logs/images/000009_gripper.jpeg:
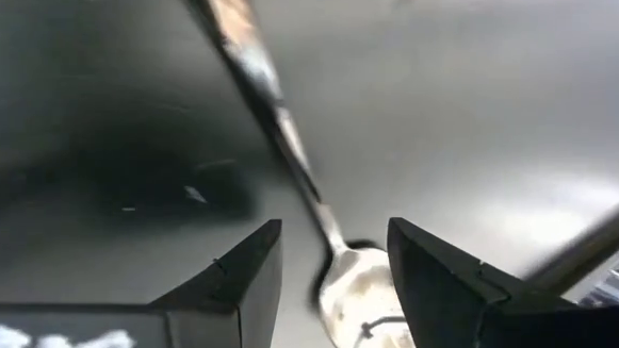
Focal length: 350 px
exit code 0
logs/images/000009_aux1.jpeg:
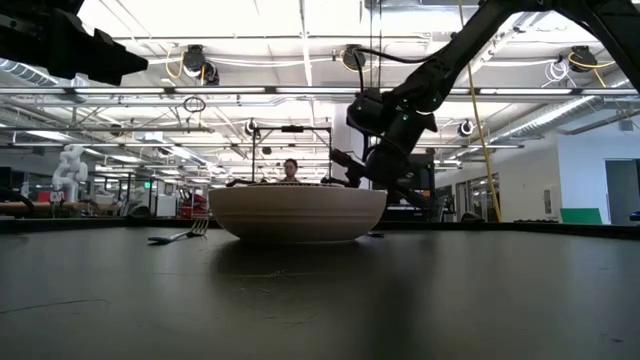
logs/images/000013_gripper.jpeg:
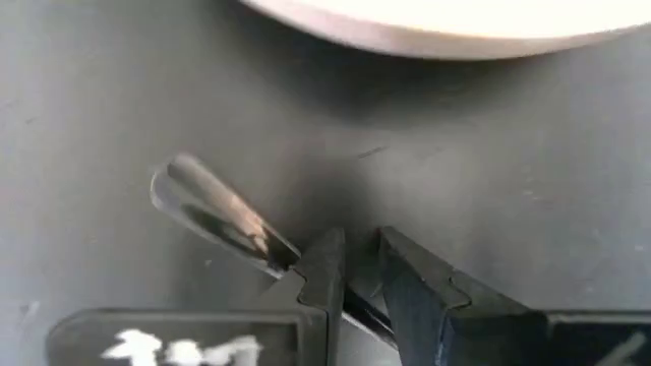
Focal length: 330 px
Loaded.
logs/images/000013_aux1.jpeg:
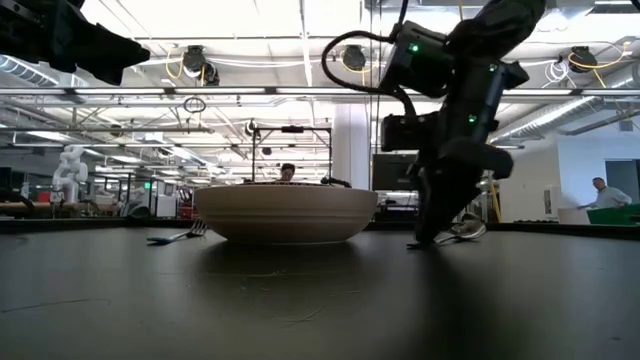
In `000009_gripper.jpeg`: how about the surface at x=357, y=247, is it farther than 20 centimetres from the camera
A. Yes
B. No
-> B
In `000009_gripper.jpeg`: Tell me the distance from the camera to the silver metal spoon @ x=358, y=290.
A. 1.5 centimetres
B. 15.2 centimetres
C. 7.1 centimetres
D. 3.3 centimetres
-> B
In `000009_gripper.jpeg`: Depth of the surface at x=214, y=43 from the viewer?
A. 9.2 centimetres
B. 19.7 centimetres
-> A
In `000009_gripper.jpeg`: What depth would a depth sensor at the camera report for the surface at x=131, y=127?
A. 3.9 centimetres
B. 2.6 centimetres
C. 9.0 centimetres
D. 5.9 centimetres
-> C
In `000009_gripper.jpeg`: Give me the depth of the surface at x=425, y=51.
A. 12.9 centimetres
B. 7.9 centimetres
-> A
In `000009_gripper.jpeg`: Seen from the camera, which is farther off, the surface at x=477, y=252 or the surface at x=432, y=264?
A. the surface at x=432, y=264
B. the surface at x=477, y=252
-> B
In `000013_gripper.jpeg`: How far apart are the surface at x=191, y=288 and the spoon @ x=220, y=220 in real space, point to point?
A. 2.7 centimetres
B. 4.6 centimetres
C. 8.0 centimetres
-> A
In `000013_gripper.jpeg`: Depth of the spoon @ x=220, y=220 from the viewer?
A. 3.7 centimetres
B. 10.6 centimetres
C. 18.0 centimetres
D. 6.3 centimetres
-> B
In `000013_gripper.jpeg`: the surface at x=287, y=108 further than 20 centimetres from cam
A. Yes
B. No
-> B
